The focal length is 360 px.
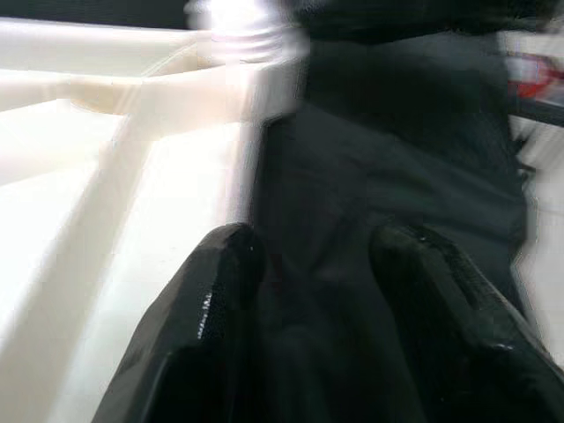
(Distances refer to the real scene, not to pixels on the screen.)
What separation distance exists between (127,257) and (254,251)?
0.045 meters

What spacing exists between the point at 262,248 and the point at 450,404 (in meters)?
0.055

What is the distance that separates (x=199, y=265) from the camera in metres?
0.071

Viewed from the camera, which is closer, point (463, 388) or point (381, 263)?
point (463, 388)

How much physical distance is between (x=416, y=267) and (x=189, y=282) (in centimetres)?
4.5

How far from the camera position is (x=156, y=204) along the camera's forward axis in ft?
0.397

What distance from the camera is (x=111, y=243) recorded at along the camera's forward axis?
0.364 ft

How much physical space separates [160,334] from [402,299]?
51 mm

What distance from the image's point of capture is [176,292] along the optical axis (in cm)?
6.5

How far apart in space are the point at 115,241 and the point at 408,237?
0.087 m

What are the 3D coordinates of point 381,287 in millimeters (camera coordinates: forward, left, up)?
(92, -25, -20)

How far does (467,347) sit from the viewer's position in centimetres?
5.8

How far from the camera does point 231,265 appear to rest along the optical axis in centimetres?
7.4

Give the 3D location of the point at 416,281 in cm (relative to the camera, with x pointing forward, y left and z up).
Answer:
(7.3, -2.7, -1.4)

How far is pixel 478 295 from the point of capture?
6.2 cm

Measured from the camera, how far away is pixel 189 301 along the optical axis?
6.3cm

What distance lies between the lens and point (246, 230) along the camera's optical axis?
93 millimetres

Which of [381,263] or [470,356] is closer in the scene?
[470,356]

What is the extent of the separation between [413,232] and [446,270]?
0.69 inches

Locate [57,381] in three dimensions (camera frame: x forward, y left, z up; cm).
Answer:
(8.3, 5.3, -4.0)
